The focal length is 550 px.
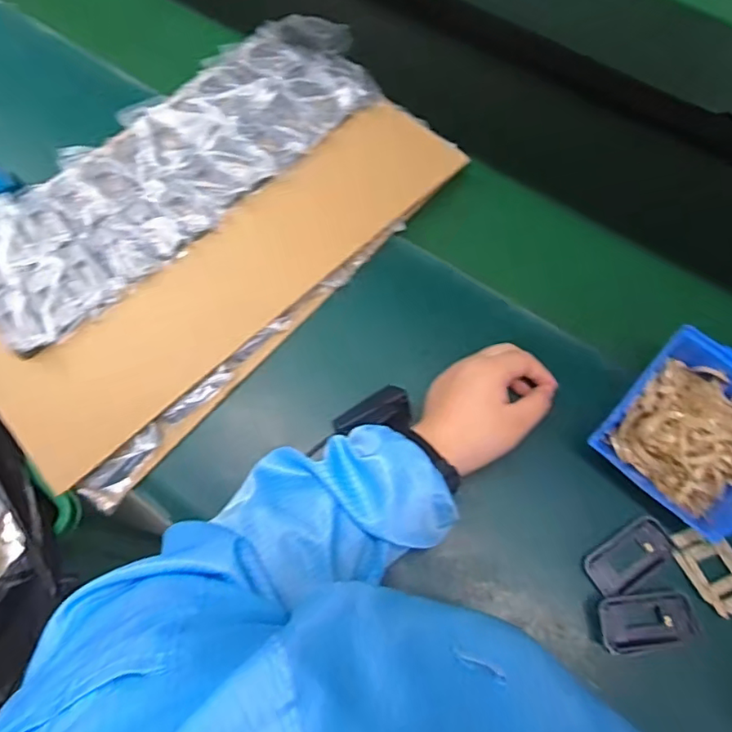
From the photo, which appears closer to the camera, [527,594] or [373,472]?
[373,472]

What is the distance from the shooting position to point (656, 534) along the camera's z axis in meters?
0.46

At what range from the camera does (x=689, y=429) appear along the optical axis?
1.479 feet

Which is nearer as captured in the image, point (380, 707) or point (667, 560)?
point (380, 707)

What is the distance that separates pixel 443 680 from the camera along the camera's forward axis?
269 mm

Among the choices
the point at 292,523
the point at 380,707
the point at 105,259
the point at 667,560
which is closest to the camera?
the point at 380,707

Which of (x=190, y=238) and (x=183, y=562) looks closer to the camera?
(x=183, y=562)

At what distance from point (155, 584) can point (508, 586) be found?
11.04 inches

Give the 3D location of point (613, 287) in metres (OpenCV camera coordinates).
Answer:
(0.265, -0.083, 0.586)

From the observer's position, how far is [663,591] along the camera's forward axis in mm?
442

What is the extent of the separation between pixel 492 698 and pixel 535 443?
10.04 inches

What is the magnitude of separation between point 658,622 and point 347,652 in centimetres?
30.9

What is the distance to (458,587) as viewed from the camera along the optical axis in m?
0.46

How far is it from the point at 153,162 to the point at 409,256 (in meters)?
0.29

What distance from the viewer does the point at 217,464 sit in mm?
509

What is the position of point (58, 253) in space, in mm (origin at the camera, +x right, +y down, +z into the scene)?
(-307, -112, 549)

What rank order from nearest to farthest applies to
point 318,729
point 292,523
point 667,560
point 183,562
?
point 318,729 < point 183,562 < point 292,523 < point 667,560

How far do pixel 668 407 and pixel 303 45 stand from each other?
1.842 ft

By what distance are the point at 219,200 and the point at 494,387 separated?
34.3cm

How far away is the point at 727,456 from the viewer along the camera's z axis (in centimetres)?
44.7

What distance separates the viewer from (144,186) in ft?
1.89

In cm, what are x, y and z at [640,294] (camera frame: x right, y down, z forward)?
(28.6, -7.5, 57.4)

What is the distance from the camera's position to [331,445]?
43.8 cm
